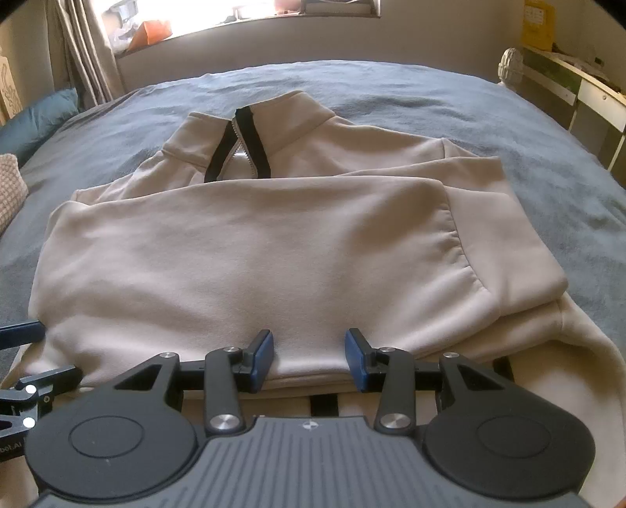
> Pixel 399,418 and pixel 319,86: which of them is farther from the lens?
pixel 319,86
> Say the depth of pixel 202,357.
~14.0 cm
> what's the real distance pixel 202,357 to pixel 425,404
~11.4 cm
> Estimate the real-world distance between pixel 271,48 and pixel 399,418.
~156.4 cm
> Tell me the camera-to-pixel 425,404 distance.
~12.0 cm
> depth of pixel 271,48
~113.0 cm
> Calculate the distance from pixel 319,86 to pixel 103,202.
~42.7 cm
